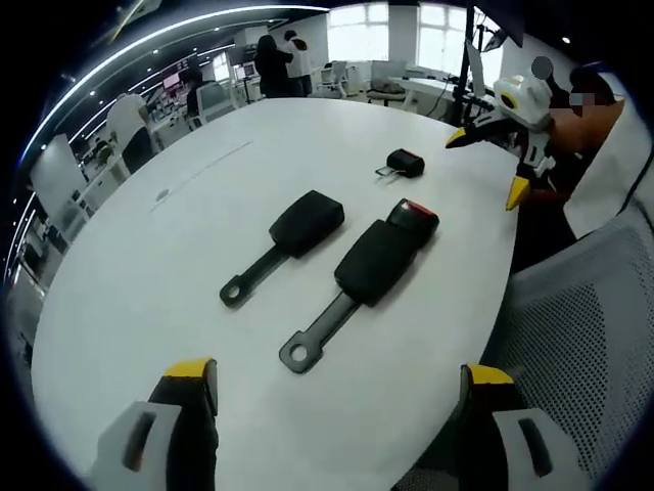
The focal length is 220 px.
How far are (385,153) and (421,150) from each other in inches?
3.13

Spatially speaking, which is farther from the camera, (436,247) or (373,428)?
(436,247)

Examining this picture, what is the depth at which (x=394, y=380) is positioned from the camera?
0.146m

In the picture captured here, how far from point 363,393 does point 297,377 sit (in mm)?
52

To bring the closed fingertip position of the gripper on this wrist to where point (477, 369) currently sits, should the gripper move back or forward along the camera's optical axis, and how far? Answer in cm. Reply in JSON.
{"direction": "back", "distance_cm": 3.7}

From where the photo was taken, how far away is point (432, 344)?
6.29 inches

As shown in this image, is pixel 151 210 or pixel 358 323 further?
pixel 151 210

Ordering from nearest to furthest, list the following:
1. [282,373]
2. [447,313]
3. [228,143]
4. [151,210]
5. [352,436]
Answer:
[352,436], [282,373], [447,313], [151,210], [228,143]

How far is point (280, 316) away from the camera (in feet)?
0.592

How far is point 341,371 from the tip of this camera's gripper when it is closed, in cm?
4.5

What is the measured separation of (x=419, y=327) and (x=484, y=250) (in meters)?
0.134

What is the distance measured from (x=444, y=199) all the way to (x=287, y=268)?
0.736 ft

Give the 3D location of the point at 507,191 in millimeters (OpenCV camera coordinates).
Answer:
(313, -126, 284)

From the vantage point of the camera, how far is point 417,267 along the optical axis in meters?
0.205

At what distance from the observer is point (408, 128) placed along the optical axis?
0.423 m

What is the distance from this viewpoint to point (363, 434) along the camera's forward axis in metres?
0.122

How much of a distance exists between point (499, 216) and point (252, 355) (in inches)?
13.92

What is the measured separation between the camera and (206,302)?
0.188 metres

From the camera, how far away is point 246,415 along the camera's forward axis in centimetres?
12.9

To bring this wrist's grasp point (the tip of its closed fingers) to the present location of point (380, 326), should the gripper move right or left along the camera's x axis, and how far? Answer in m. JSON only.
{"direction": "right", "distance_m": 0.035}

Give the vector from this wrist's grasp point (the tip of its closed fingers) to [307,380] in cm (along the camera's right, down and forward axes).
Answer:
(-2.4, 3.3, 3.3)

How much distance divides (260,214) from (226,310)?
12.9 centimetres

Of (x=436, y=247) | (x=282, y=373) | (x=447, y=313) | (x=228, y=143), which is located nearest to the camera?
(x=282, y=373)

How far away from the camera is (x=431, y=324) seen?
170 millimetres

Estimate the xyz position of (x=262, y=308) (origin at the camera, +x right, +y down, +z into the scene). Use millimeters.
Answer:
(-65, 42, 185)

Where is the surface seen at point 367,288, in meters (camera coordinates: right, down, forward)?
(0.027, 0.022, 0.174)
